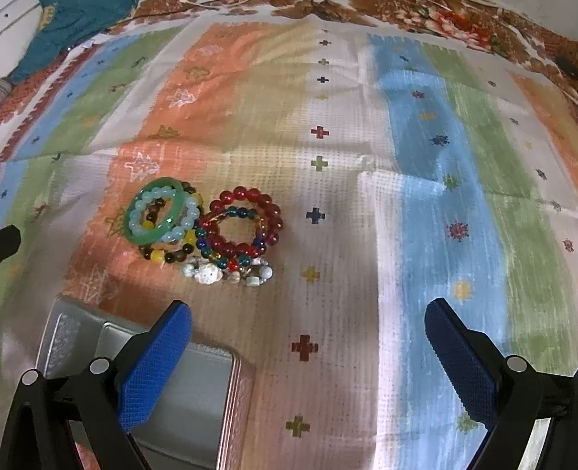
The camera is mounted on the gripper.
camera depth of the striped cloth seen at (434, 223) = 25 centimeters
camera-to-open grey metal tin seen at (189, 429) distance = 17 centimeters
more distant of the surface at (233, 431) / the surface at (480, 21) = the surface at (480, 21)
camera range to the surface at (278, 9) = 51 centimeters
